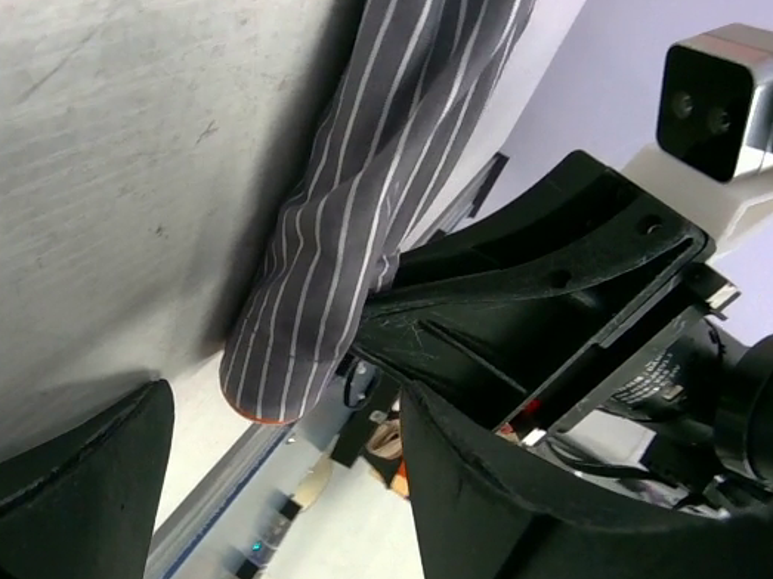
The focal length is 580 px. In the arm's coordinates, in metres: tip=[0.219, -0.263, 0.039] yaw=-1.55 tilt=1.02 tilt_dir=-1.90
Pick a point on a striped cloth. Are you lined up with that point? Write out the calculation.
Striped cloth: pixel (442, 25)
Going straight down, the gripper lands at: (248, 366)
Gap right in the picture ≈ 0.068 m
Gap up in the picture ≈ 0.058 m
Picture right, in the arm's axes = (cos(yaw), sin(yaw)) = (cos(-1.55), sin(-1.55)) = (0.021, -1.000)
Picture up, in the arm's axes = (-sin(yaw), cos(yaw)) = (1.000, 0.021)
Move = gap right × picture right + gap up × picture up = 0.068 × (0.021, -1.000) + 0.058 × (1.000, 0.021) = (0.059, -0.067) m
New position = tip + move = (0.219, -0.263) + (0.059, -0.067) = (0.278, -0.330) m
Length of the move = √(0.059² + (-0.067)²) = 0.089 m
Lined up (within 0.02 m)? 0.089 ≥ 0.02, so no
